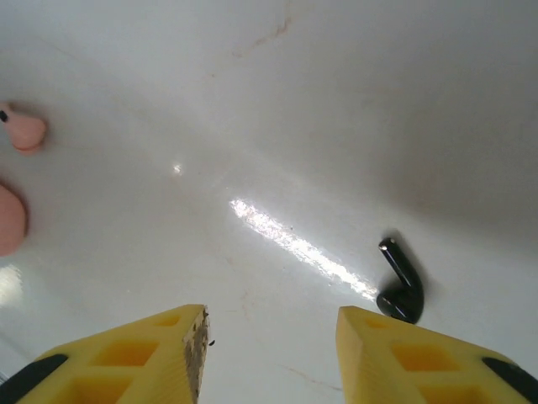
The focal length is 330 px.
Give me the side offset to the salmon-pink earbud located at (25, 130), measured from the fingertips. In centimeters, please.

Left: 11.7 centimeters.

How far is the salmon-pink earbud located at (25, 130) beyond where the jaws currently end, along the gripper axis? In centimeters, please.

8.4 centimeters.

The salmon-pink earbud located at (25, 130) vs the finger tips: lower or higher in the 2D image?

Higher.

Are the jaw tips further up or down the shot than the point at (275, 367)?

Up.

